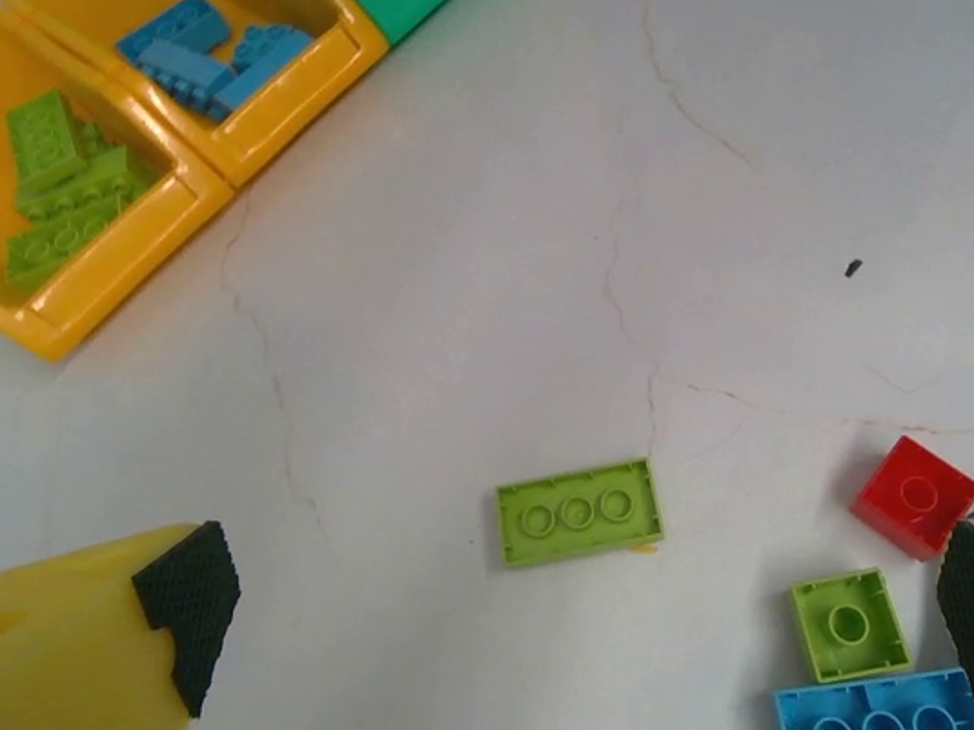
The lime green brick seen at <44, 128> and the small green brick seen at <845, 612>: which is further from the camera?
the lime green brick
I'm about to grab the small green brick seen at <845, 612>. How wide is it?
1.3 inches
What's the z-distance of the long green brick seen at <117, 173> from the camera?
15.0 inches
